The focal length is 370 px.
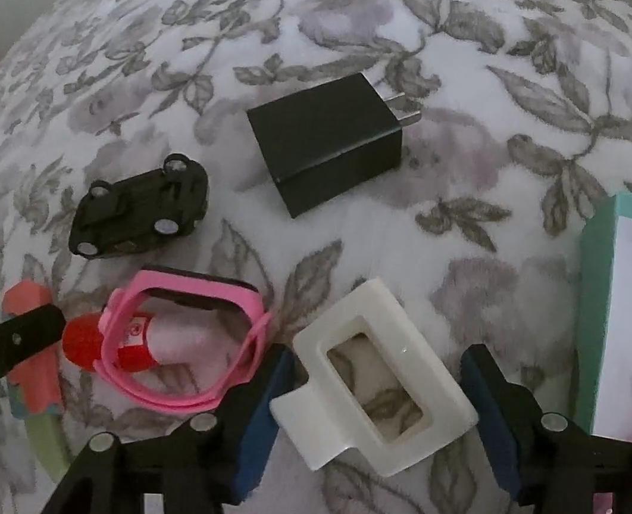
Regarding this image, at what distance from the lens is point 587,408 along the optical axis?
0.254 feet

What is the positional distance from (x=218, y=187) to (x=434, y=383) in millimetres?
124

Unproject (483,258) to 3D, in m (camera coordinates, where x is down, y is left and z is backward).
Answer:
(0.001, -0.061, -0.125)

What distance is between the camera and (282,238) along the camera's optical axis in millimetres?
145

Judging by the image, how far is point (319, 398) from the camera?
10.1 centimetres

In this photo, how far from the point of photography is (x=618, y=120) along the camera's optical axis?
130 millimetres

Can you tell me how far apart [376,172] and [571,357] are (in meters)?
0.104

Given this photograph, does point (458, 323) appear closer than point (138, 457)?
No

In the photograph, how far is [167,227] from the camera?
0.136m

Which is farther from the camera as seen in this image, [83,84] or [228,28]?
[83,84]

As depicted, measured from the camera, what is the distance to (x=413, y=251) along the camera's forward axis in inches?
5.19

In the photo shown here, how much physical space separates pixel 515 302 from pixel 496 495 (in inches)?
2.78

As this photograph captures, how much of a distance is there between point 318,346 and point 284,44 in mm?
171

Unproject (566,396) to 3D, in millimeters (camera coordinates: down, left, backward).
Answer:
(50, -86, -100)

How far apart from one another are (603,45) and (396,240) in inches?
7.64

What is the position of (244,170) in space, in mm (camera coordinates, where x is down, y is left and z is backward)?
(-39, 33, -162)

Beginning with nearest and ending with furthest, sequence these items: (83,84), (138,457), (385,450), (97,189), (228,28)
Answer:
1. (138,457)
2. (385,450)
3. (97,189)
4. (228,28)
5. (83,84)

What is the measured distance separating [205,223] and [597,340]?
155 millimetres

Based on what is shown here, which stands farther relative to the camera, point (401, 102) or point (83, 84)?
point (83, 84)

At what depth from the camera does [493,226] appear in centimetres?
12.8

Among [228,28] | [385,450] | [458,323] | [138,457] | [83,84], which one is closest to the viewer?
[138,457]

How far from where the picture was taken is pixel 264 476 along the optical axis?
0.377 feet

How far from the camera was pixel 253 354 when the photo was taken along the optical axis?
0.124 meters
